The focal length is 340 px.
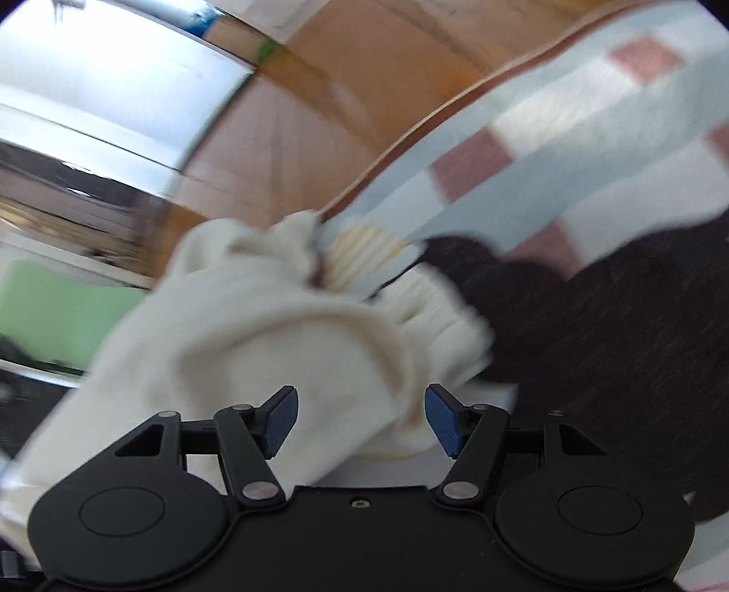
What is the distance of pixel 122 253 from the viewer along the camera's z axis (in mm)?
2047

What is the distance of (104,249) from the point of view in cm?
194.7

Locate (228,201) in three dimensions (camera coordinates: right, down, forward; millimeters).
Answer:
(-276, -244, 660)

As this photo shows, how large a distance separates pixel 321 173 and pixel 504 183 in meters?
0.26

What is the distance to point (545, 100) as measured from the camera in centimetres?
20.5

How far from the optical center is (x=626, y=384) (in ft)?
0.46

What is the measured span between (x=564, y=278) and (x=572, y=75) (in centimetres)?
18.8

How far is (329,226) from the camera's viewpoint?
1.145 feet

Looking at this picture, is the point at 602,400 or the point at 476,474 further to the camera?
the point at 602,400

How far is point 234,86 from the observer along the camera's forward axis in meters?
1.05

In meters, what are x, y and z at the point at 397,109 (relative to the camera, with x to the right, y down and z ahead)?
(0.045, -0.237, 0.337)

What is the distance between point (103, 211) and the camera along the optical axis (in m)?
1.90

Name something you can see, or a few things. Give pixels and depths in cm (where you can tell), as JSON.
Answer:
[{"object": "cream knitted garment", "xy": [274, 328]}, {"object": "checked bed cover", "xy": [570, 150], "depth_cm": 18.5}]

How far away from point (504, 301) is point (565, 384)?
2.64 inches

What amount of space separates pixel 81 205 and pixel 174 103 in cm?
141.8

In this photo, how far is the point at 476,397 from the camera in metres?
0.20

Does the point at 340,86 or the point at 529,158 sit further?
the point at 340,86

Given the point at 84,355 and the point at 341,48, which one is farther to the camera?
the point at 84,355
